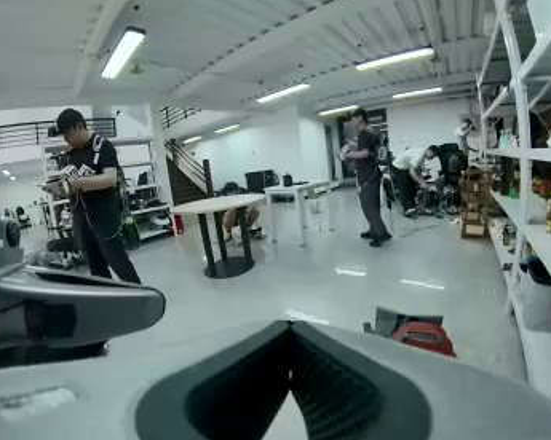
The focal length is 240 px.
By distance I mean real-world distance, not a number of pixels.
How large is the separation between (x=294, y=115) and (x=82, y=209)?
14.910ft

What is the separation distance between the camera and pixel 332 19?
2209 millimetres

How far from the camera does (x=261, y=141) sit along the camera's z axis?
521.8 cm

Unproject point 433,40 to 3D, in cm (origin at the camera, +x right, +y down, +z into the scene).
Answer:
(241.1, -275.2, 269.3)

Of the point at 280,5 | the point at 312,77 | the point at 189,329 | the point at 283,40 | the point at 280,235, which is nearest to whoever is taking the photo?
the point at 189,329

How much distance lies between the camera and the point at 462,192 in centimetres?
257.2

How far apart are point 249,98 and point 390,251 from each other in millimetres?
4455

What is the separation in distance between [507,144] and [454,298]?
1449mm

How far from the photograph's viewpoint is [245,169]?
5.402 m

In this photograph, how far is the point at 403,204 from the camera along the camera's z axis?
367.7 cm

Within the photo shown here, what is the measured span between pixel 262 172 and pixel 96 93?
359.5cm

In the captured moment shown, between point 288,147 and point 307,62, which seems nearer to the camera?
point 307,62

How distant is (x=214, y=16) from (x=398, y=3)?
2.233 metres

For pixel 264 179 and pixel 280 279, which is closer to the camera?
pixel 280 279

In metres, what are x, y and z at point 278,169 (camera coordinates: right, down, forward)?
(0.065, -1.097, 5.187)

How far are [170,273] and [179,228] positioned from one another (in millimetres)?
1929

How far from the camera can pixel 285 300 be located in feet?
6.034

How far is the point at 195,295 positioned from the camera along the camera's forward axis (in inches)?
81.73

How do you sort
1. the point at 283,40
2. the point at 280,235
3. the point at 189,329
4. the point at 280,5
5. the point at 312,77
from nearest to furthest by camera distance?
the point at 189,329 < the point at 280,5 < the point at 283,40 < the point at 280,235 < the point at 312,77

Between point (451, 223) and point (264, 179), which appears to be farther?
point (264, 179)

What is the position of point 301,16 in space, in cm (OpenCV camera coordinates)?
(27.3, -243.9, 232.4)

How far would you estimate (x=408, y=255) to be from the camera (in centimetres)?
223.5

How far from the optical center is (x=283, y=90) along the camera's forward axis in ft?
13.341
